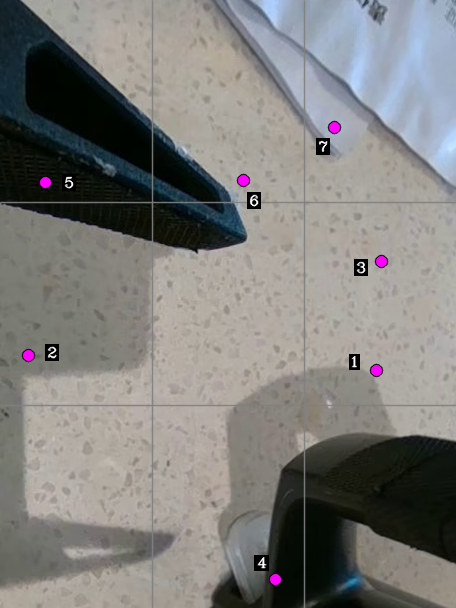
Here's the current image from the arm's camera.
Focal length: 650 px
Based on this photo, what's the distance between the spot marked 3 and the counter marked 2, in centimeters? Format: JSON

{"result_cm": 15.7}

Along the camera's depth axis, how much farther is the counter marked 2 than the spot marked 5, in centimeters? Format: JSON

{"result_cm": 11.5}

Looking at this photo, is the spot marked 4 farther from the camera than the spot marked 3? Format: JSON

{"result": false}

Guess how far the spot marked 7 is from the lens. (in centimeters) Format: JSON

{"result_cm": 28.5}

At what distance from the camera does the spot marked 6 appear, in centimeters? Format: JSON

{"result_cm": 26.0}

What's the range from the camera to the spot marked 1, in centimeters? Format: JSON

{"result_cm": 27.9}

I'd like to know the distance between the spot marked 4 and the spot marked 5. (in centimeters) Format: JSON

{"result_cm": 13.7}

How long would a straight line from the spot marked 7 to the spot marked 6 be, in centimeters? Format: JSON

{"result_cm": 5.1}

